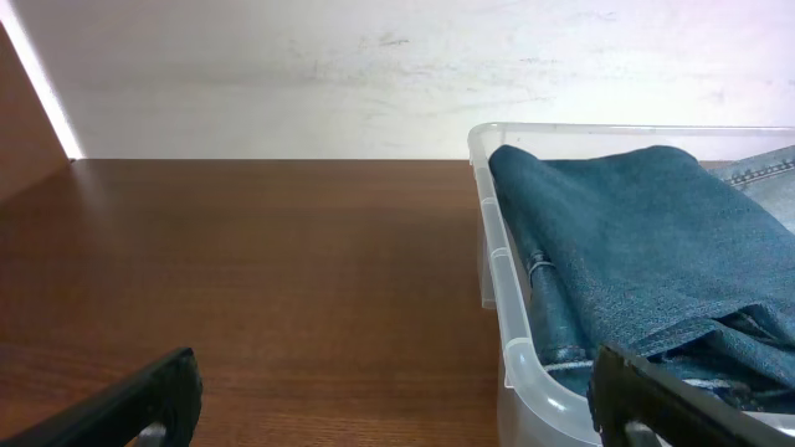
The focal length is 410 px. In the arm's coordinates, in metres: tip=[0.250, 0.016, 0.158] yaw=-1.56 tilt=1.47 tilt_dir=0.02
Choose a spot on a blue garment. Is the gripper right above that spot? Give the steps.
Blue garment: at (658, 256)
Where the gripper would land: below the image
Gap right in the image ≈ 0.143 m
Gap up in the image ≈ 0.116 m
Image right, in the arm's axes = (cos(yaw), sin(yaw)) = (cos(-1.56), sin(-1.56)) = (0.011, -1.000)
Image up, in the arm's axes = (-sin(yaw), cos(yaw)) = (1.000, 0.011)
Move = gap right · image right + gap up · image up = 0.143 · (0.011, -1.000) + 0.116 · (1.000, 0.011) = (0.118, -0.142) m
Goal = tip + move = (0.250, 0.016) + (0.118, -0.142) = (0.368, -0.126) m
Length of the move = √(0.118² + (-0.142)²) = 0.185 m
Lined up (within 0.02 m)? 0.185 ≥ 0.02, so no
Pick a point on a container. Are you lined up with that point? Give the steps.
Container: at (542, 411)
Where the gripper would land: below the image
Gap right in the image ≈ 0.046 m
Gap up in the image ≈ 0.016 m
Image right, in the arm's axes = (cos(yaw), sin(yaw)) = (cos(-1.56), sin(-1.56)) = (0.011, -1.000)
Image up, in the arm's axes = (-sin(yaw), cos(yaw)) = (1.000, 0.011)
Move = gap right · image right + gap up · image up = 0.046 · (0.011, -1.000) + 0.016 · (1.000, 0.011) = (0.017, -0.046) m
Goal = tip + move = (0.250, 0.016) + (0.017, -0.046) = (0.267, -0.030) m
Length of the move = √(0.017² + (-0.046)²) = 0.049 m
Lined up (within 0.02 m)? 0.049 ≥ 0.02, so no
